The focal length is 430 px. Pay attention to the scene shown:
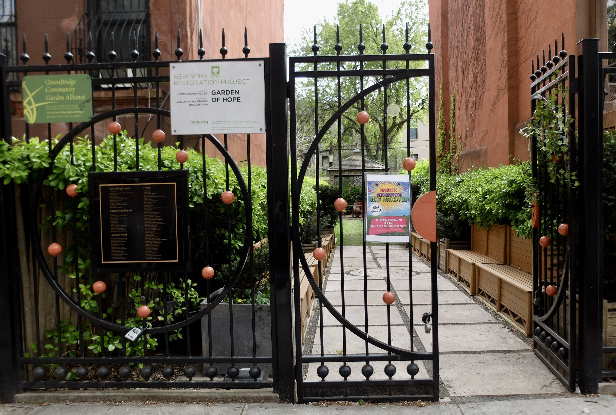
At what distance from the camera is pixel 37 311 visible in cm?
350

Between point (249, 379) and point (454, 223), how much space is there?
612cm

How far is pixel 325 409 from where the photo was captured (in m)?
3.29

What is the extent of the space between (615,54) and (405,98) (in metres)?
25.0

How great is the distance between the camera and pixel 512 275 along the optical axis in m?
5.64

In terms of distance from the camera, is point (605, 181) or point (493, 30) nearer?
point (605, 181)

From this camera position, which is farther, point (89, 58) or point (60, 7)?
point (60, 7)

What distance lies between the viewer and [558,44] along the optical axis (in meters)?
7.04

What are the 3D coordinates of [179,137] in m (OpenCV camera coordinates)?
(-1.67, -0.91, 5.60)

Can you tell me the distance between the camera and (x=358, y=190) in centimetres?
1898

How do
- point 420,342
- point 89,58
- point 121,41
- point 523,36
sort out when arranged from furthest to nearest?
point 523,36
point 121,41
point 420,342
point 89,58

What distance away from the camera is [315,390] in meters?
3.43

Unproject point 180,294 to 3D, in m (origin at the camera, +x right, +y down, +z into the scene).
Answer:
(-1.19, 0.81, 4.04)

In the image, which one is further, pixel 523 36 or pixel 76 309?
pixel 523 36

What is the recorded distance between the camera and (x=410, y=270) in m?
3.39

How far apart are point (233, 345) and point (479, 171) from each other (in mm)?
7291

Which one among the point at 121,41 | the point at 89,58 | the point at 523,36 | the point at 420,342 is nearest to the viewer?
the point at 89,58

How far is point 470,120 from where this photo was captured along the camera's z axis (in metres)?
11.9

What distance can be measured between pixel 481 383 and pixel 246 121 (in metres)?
2.94

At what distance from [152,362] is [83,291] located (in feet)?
2.76

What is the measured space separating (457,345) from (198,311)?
275cm

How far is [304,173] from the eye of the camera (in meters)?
3.14

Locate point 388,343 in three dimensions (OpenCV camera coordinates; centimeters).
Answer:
(64, 108, 345)
